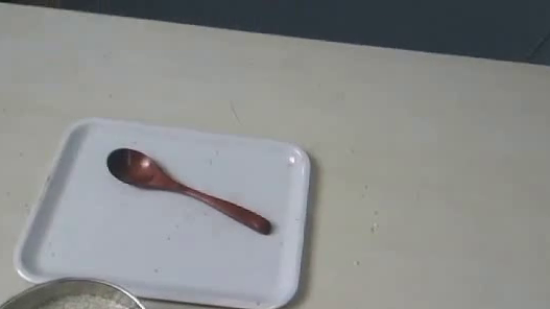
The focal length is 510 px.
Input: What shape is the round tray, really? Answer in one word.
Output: Rectangular
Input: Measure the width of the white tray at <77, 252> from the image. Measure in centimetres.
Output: 25.9 cm
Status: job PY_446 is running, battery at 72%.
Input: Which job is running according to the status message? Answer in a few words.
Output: PY_446
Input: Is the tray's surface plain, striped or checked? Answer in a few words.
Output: Plain
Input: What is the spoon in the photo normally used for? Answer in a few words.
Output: Eating or scooping food
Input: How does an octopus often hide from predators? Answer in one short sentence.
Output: It changes its colour and texture to blend in with its surroundings.
